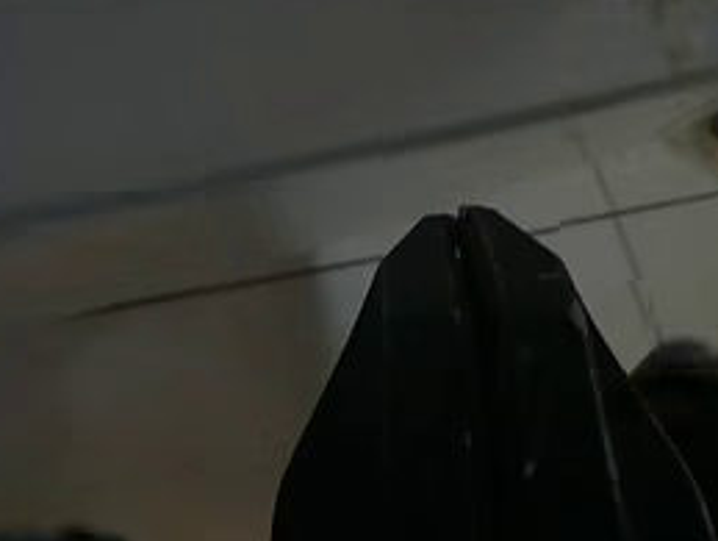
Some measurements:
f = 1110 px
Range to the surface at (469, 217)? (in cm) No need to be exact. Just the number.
10

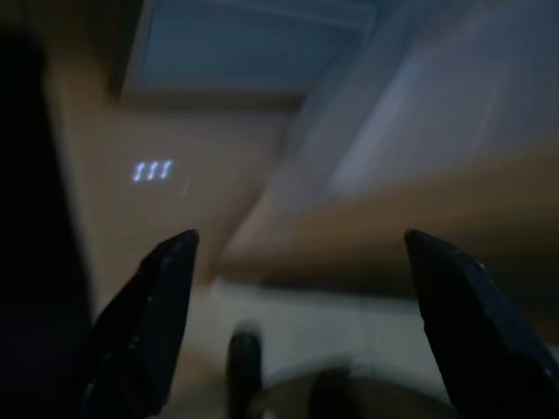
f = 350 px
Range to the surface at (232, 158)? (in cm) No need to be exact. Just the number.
83

